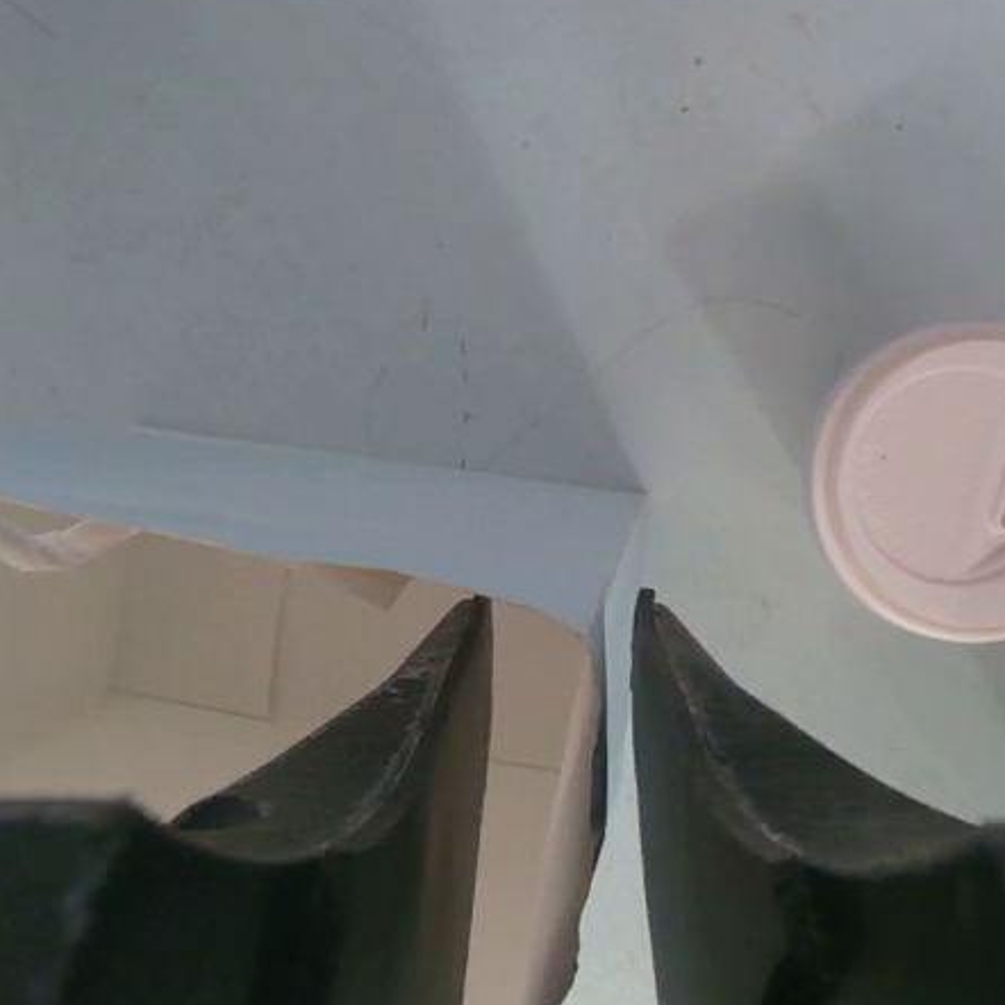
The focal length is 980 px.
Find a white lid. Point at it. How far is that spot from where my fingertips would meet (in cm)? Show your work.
Where the fingertips would meet: pixel (559, 625), depth ≈ 14.9 cm
White lid: pixel (974, 480), depth ≈ 26.8 cm
Ahead = object depth - fingertip depth = 26.8 - 14.9 = 11.9 cm
Right of the fingertips ≈ 11.2 cm
Down from the fingertips ≈ -2.6 cm
Straight-line distance = √(ahead² + right² + down²) = √(11.9² + 11.2² + (-2.6)²) = 16.5 cm
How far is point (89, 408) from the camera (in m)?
0.398
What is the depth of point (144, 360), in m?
0.394
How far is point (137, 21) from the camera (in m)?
0.386
